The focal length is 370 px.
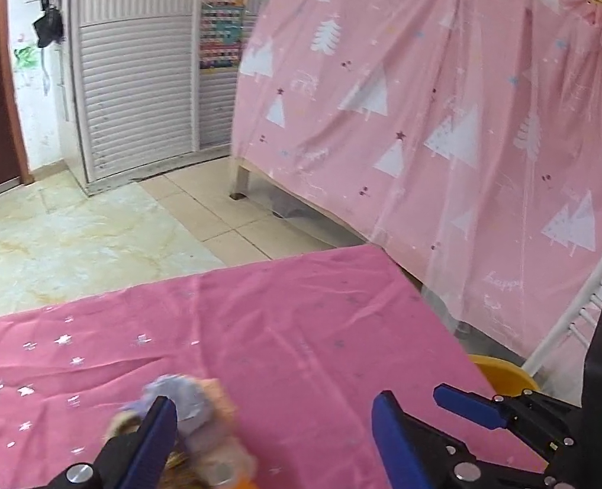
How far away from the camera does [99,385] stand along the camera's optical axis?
25.1 cm

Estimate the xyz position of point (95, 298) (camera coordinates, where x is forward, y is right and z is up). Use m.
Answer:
(0.328, -0.211, -0.049)

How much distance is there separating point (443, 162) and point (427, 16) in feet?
1.835

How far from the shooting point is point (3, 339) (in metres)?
0.262

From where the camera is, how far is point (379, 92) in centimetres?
129.5

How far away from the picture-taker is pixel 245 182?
201.3cm

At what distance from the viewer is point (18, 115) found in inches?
69.69

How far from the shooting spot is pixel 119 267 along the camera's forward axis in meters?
1.465

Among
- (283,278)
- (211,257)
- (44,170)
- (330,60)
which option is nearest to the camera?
(283,278)

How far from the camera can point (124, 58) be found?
5.439 ft

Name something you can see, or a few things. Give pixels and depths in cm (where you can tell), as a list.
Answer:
- white chair (586, 295)
- pink curtain (477, 103): 107.0 cm
- wrappers (190, 411): 18.1 cm

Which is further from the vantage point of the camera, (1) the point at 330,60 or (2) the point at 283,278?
(1) the point at 330,60

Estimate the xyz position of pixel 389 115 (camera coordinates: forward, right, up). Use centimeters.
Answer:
(129.7, 33.5, 49.8)

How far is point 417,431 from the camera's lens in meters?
0.085

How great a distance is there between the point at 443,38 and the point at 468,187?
1.803 feet

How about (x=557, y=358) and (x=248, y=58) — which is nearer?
(x=557, y=358)

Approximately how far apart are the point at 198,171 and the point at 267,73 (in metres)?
0.929

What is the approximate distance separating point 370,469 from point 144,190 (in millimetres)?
2120
